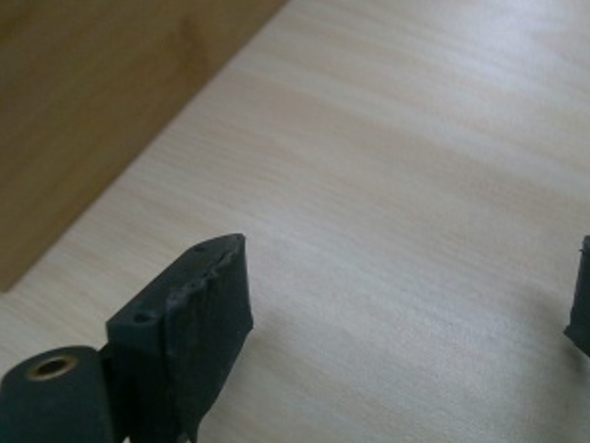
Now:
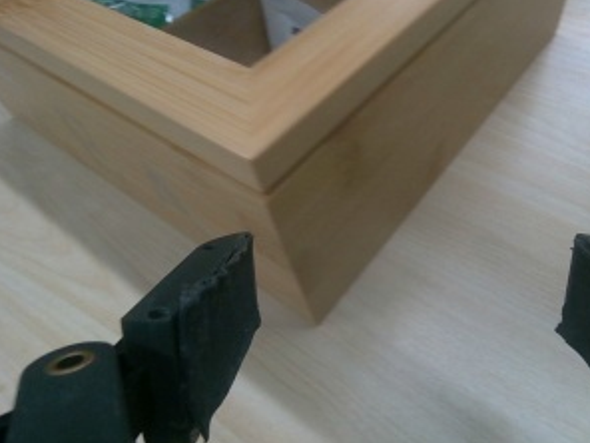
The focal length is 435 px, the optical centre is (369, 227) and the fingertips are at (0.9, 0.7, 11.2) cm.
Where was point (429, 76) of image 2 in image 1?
out of view
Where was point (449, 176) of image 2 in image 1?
[228, 74]
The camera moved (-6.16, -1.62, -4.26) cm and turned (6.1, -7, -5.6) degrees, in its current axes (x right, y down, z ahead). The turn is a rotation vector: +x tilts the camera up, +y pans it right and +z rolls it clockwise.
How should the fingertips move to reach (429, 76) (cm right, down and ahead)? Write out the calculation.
Match in image 1: out of view, so can't triangulate
Estimated depth ≈ 14.3 cm
Right of the camera = (x − centre x) × depth / focal length = (429 − 369) × 14.3 / 435 = 2.0 cm
Down from the camera = (y − centre y) × depth / focal length = (76 − 227) × 14.3 / 435 = -5.0 cm
From the fingertips = (right, down, depth) − fingertips = (2.0, -5.0, 14.3) − (0.9, 0.7, 11.2) = (1.1, -5.7, 3.1) cm
Is that point where the fingertips would close? no
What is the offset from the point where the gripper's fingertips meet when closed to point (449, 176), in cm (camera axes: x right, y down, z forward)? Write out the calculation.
Match in image 1: (228, 74)
Lens distortion: small
Corrected for the turn = (228, 74) rotated by (-6.1, 7, 5.6) degrees = (300, 118)
Shift in x = 300 − 449 = -149 px
Pixels from centre = 300 − 369 = -69 px
Depth = (focal length × move right − pixels from centre × move ahead) / shift = (435 × (-6.16) − (-69) × (-4.26)) / (-149) = (-2679.6 − 293.94) / (-149) = -2973.54 / (-149) = 20.0 cm
Right of the camera = (x − centre x) × depth / focal length = (449 − 369) × 20.0 / 435 = 3.7 cm
Down from the camera = (y − centre y) × depth / focal length = (176 − 227) × 20.0 / 435 = -2.3 cm
From the fingertips = (right, down, depth) − fingertips = (3.7, -2.3, 20.0) − (0.9, 0.7, 11.2) = (2.8, -3.0, 8.8) cm
Is that point where the fingertips would close? no
